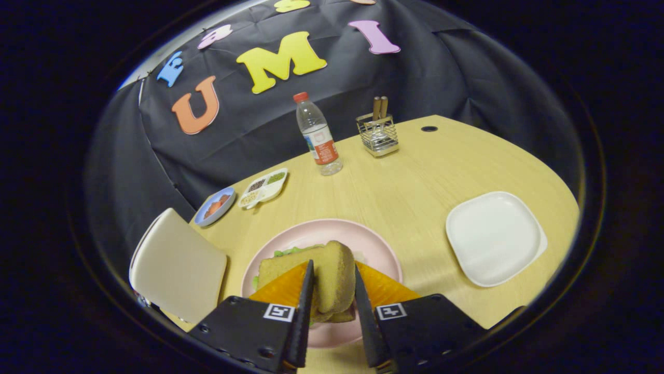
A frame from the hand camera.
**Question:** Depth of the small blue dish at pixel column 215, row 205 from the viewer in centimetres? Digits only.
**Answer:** 47.2

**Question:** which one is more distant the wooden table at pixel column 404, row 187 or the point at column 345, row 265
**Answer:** wooden table at pixel column 404, row 187

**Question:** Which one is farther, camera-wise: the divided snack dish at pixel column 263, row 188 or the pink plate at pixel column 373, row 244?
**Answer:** divided snack dish

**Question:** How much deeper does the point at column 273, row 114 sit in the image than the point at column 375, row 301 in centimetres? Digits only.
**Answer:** 56.4

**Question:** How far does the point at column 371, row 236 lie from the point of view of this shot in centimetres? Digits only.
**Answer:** 19.5

